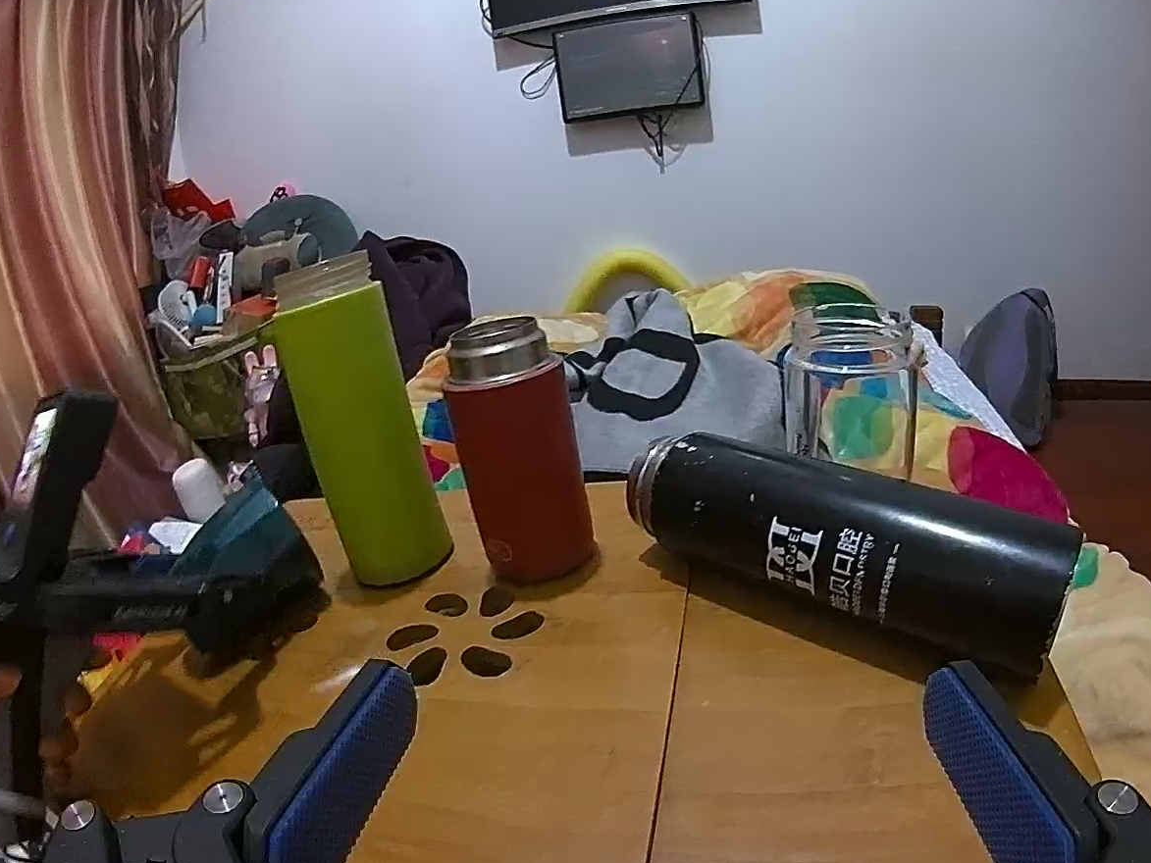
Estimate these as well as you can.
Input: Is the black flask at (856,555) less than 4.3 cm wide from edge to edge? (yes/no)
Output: No.
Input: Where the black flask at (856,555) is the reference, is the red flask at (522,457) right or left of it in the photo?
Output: Left.
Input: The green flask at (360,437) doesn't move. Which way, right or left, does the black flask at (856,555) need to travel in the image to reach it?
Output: Left.
